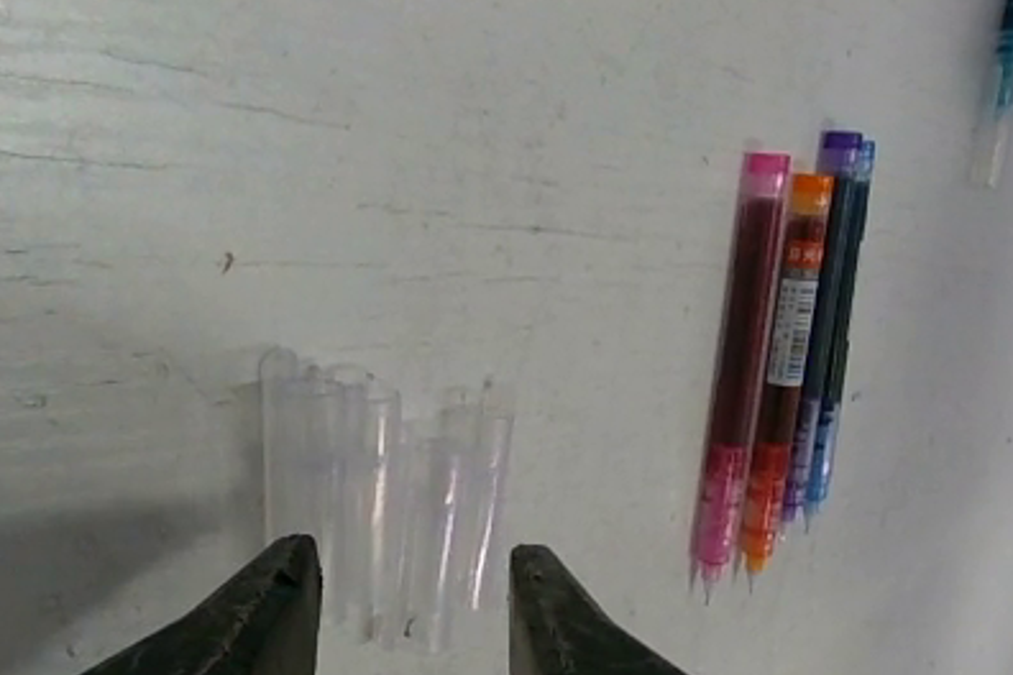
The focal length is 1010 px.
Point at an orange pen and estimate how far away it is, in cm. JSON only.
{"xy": [809, 187], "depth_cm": 27.0}
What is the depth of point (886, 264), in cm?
33.6
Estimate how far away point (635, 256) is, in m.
0.23
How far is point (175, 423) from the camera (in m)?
0.15
